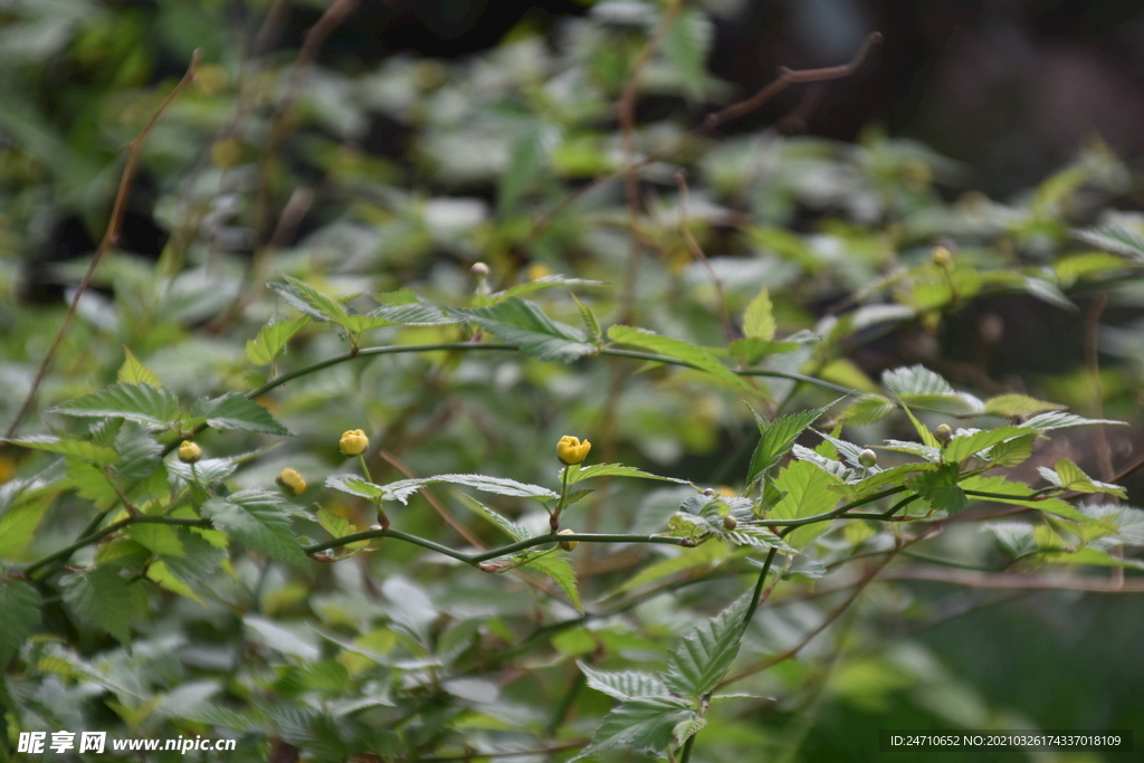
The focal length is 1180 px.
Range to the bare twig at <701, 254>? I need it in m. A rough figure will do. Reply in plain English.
Along the camera's viewing axis, the bare twig at <701, 254> is 0.32 m out.
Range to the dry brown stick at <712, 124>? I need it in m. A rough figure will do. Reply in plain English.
Along the camera's viewing axis, the dry brown stick at <712, 124> is 0.35 m out.
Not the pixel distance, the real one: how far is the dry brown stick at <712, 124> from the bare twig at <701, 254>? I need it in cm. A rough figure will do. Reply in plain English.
A straight line from the dry brown stick at <712, 124> to the bare twig at <701, 254> would be 5 cm long.
